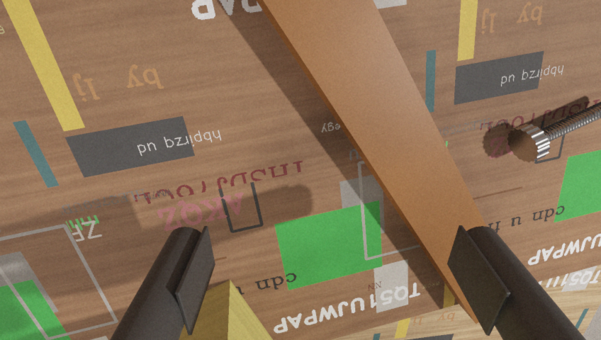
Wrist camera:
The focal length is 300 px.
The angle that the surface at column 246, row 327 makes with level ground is 90 degrees.
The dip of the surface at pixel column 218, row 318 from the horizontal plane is 90 degrees.
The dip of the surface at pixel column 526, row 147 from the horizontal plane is 90 degrees.
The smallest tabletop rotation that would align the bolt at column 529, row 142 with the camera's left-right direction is 22 degrees.
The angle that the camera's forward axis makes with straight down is 24 degrees.
